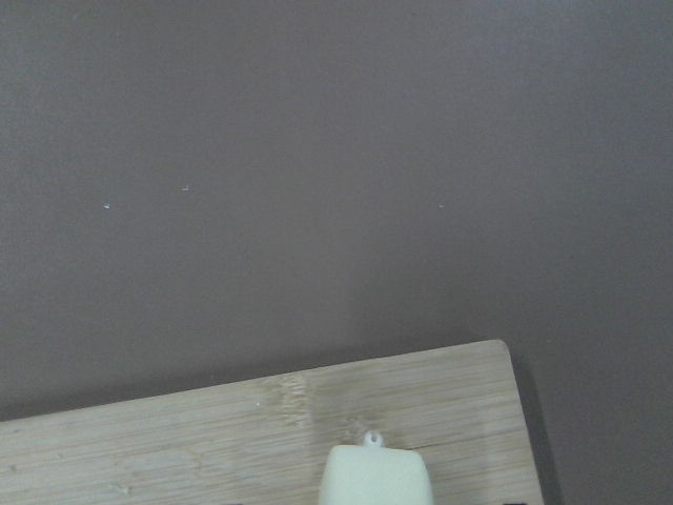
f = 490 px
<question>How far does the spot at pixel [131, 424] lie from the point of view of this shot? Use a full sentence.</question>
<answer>From the lens, the spot at pixel [131, 424] is about 0.185m away.</answer>
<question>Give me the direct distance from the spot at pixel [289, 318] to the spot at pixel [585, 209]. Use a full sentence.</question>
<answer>In the real scene, the spot at pixel [289, 318] and the spot at pixel [585, 209] are separated by 0.140m, point to point.</answer>
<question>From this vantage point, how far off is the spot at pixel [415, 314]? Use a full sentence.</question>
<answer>From where the picture was taken, the spot at pixel [415, 314] is about 0.210m away.</answer>
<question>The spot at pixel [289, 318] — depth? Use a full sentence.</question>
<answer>From the viewpoint of this photo, the spot at pixel [289, 318] is 0.211m away.</answer>
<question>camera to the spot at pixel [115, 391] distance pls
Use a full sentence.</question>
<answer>The spot at pixel [115, 391] appears at a camera distance of 0.205m.</answer>
